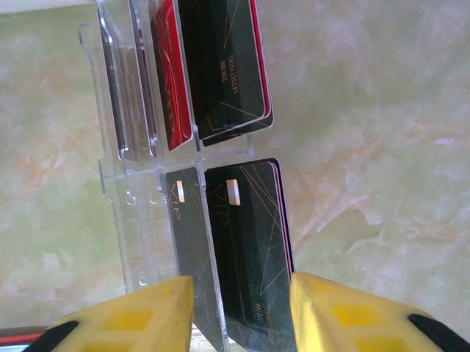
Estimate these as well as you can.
Within 1 cm, is the end effector aimed at the card at pixel (183,191)? (Y/N)
N
i need the depth for the card at pixel (183,191)
Report lengths in centimeters.
14.0 cm.
